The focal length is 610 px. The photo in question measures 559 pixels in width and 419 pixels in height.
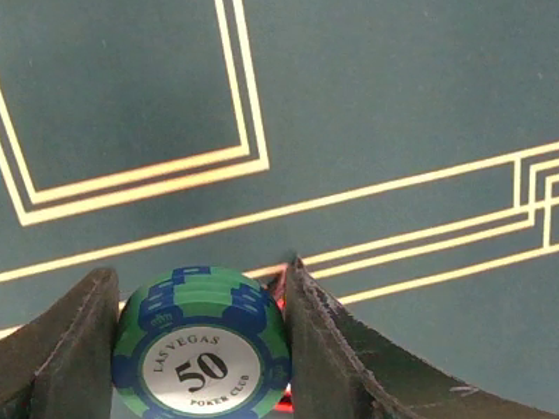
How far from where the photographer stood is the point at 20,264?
0.183m

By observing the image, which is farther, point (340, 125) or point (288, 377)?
point (340, 125)

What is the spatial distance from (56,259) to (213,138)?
2.45 inches

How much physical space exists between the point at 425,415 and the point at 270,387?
2.84 inches

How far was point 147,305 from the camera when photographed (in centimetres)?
12.8

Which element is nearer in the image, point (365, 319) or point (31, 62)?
point (31, 62)

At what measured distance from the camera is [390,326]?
0.226m

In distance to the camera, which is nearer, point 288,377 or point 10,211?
point 288,377

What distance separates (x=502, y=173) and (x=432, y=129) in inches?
1.25

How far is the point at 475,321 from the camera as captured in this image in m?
0.235

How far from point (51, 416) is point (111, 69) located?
11.4 centimetres

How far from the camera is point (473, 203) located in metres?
0.213

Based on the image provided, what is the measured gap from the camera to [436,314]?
0.752ft

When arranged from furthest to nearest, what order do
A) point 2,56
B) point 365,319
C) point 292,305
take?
point 365,319
point 2,56
point 292,305

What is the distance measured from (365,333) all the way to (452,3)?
0.118m

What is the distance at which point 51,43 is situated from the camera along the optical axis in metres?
0.160

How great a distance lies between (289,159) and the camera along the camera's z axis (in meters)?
0.191

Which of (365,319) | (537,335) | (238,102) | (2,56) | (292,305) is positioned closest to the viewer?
(292,305)

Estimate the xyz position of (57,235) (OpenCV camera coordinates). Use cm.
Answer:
(-6.9, 0.8, 18.2)

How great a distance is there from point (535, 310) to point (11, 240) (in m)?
0.190

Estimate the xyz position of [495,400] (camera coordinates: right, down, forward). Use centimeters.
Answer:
(2.6, 2.4, 7.8)

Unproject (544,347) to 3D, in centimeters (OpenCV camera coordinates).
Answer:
(10.2, 5.4, 24.8)

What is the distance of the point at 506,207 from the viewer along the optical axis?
0.713 ft
